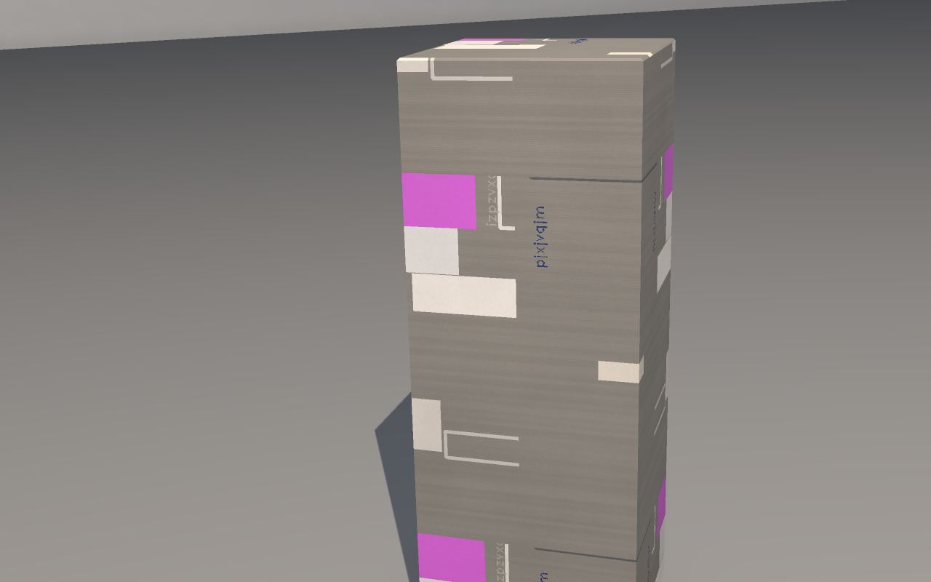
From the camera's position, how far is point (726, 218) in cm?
104.3

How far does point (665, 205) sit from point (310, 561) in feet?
0.677

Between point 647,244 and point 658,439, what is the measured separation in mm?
88

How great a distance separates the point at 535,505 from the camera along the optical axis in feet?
1.323

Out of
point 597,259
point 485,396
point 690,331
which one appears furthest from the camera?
point 690,331

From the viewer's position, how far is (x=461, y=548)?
16.41 inches

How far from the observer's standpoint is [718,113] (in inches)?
64.21

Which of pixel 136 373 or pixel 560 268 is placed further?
pixel 136 373

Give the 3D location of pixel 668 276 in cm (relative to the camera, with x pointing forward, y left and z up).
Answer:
(43.4, -7.4, 0.5)

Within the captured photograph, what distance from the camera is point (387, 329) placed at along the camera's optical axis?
0.774 metres

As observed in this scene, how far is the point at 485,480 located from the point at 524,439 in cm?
2.2

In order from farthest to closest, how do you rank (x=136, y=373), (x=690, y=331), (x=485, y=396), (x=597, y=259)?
(x=690, y=331), (x=136, y=373), (x=485, y=396), (x=597, y=259)

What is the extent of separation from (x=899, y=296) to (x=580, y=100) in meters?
0.525

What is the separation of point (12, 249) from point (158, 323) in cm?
27.7

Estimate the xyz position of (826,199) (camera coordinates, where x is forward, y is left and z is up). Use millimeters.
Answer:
(1103, -333, 84)

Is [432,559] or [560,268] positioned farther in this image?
[432,559]

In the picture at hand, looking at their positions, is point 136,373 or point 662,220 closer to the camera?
point 662,220

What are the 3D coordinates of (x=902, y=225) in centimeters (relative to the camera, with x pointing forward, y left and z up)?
(100.2, -36.6, 5.5)

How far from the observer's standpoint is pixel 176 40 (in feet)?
10.286

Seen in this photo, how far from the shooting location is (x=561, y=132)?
1.196 feet

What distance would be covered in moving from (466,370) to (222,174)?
3.157 ft

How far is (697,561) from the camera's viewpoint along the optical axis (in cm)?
48.0

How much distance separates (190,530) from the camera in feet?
1.696
